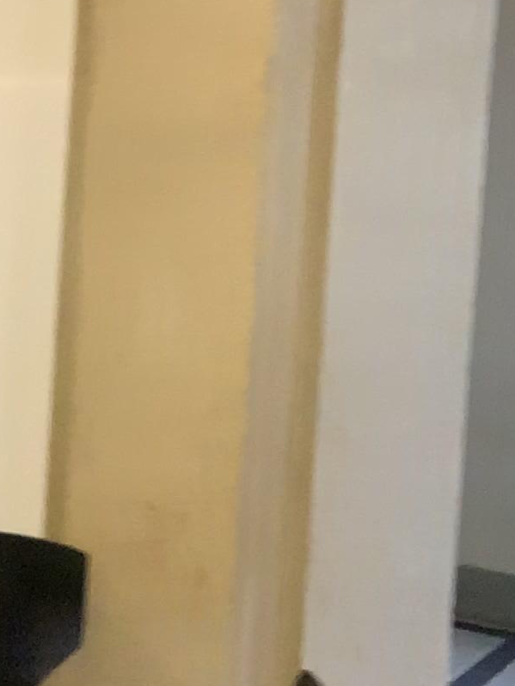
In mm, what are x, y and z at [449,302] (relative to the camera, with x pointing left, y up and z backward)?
(-524, 113, -3831)

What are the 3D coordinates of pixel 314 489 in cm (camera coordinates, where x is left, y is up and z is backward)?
(-15, -38, -362)

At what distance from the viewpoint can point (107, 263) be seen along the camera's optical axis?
11.6 ft

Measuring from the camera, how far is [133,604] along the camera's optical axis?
354 centimetres

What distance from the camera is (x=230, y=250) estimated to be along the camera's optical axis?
133 inches

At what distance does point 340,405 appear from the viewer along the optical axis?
3.62m

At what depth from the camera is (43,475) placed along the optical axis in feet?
15.3

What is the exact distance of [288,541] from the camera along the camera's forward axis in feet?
11.6

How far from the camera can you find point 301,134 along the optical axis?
11.1 feet

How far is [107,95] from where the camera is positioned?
3506 mm

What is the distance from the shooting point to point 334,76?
11.3ft
